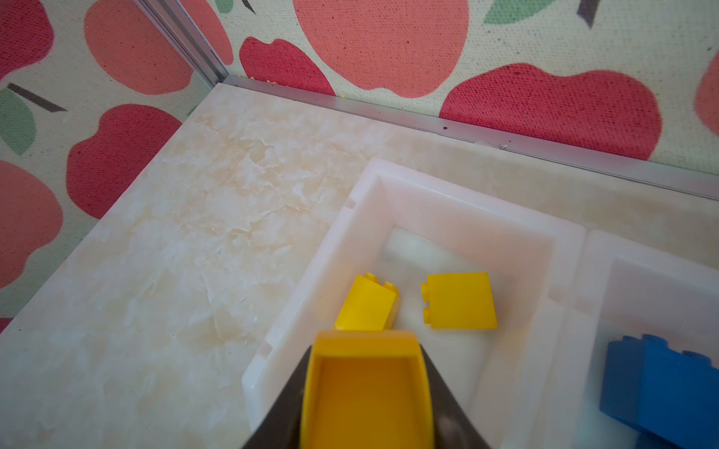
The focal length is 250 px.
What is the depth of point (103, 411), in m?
0.224
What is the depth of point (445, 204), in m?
0.147
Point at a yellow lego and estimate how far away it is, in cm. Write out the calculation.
Location: (458, 295)
Edges: (428, 303), (492, 300)
Size in the image = √((492 - 428)² + (303 - 300)²) = 64 px
Physical size ≈ 3.9 cm
Depth = focal length · physical size / size in the image = 250 · 3.9 / 64 = 15.2 cm
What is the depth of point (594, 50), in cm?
18.3
